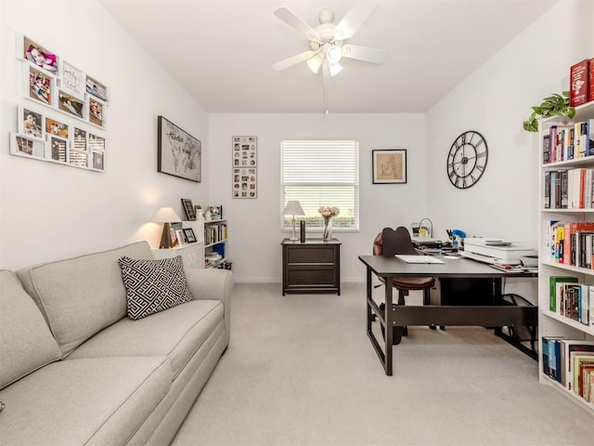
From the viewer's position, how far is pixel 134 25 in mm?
2350

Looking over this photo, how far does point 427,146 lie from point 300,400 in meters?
4.07

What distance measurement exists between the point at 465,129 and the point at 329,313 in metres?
2.74

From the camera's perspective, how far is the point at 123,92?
239cm

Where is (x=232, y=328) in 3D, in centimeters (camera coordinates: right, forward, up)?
(-64, 276, -104)

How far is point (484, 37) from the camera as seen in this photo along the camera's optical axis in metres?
2.51

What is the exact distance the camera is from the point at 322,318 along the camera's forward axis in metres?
3.01

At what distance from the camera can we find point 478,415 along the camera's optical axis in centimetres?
155

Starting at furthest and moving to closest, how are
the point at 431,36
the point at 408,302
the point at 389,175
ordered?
the point at 389,175
the point at 408,302
the point at 431,36

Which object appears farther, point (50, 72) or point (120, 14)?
point (120, 14)

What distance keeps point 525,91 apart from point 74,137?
11.8ft

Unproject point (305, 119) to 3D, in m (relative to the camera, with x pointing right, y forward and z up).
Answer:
(0.14, 4.43, 1.65)

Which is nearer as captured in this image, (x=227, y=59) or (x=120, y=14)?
(x=120, y=14)

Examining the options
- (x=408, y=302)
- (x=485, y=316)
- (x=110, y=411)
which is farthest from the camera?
(x=408, y=302)

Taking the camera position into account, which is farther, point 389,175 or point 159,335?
point 389,175

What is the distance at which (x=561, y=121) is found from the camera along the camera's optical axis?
1.83m

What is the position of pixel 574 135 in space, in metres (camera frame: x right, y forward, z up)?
(1.64, 1.65, 0.52)

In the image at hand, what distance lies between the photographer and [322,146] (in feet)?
14.7

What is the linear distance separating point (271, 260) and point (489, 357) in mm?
3044

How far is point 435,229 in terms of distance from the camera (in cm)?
417

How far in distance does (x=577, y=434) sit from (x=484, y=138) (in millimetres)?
2616

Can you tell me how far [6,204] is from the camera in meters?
1.47

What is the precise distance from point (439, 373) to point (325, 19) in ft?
8.79
